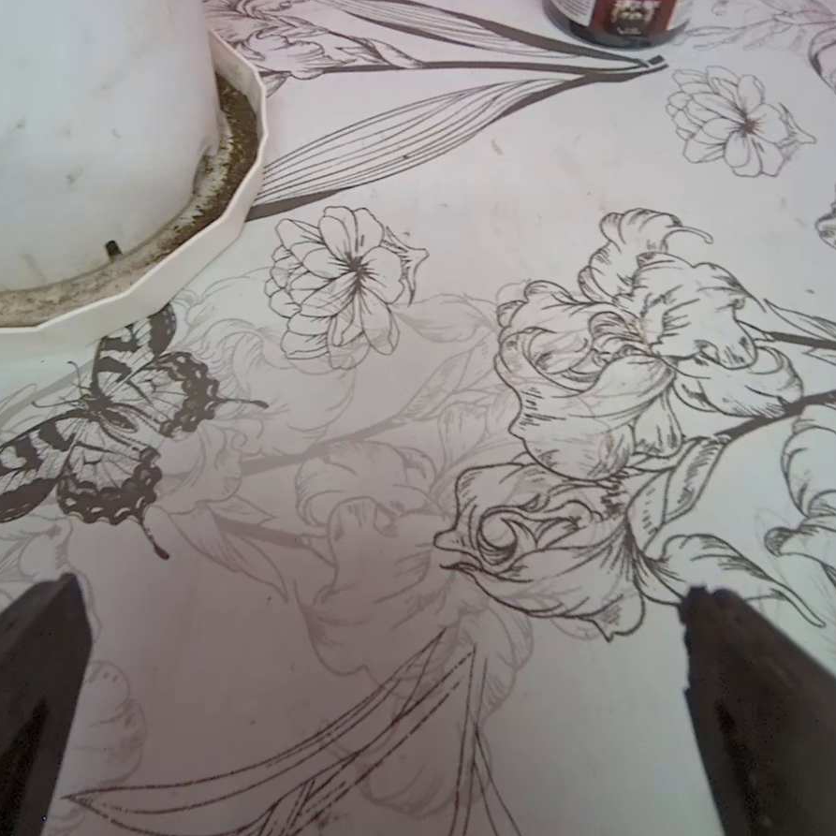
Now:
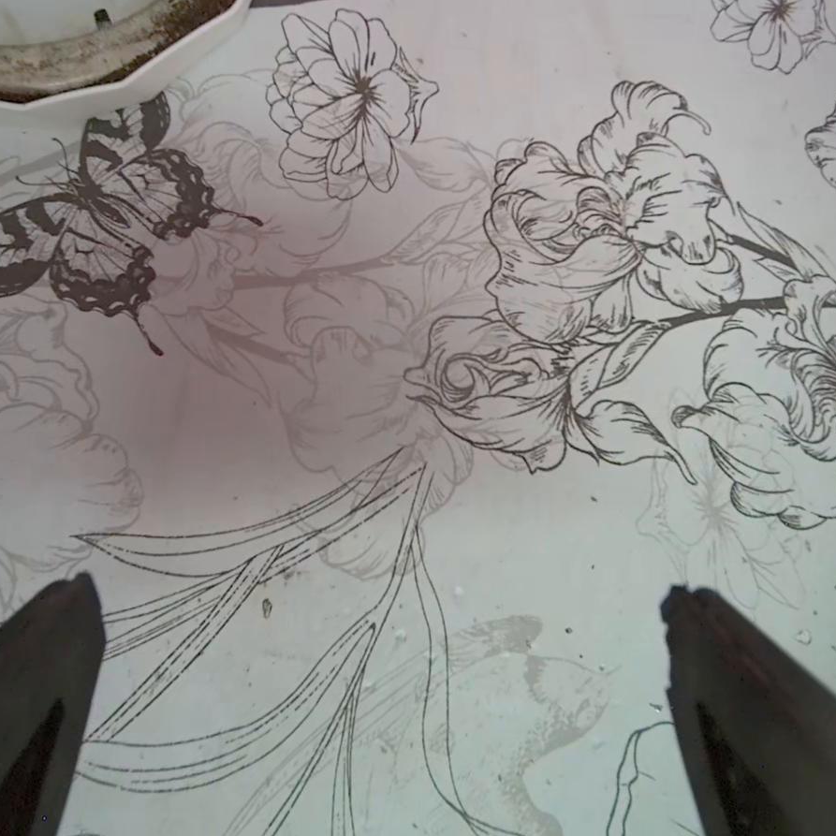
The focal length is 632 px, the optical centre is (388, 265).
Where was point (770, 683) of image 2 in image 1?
on the gripper
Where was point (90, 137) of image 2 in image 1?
[102, 354]
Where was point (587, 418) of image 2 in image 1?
[660, 560]
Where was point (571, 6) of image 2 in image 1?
[543, 163]
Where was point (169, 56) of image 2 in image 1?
[170, 263]
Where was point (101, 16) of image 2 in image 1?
[112, 248]
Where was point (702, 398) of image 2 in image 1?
[796, 515]
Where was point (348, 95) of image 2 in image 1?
[342, 274]
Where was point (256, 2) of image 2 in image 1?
[251, 215]
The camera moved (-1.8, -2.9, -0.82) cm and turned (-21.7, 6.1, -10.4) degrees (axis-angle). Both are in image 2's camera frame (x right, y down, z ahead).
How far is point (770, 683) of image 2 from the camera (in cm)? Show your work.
In image 1: it moves with the camera, so can't triangulate
Depth ≈ 7.5 cm
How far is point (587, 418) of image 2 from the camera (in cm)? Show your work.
In image 1: (660, 560)
Lens distortion: small, but non-square pixels can throw off triangulation
Depth ≈ 19.4 cm
